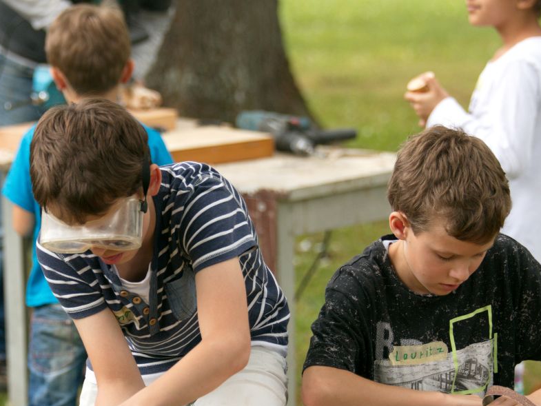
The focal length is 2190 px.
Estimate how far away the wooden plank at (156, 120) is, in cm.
945.3
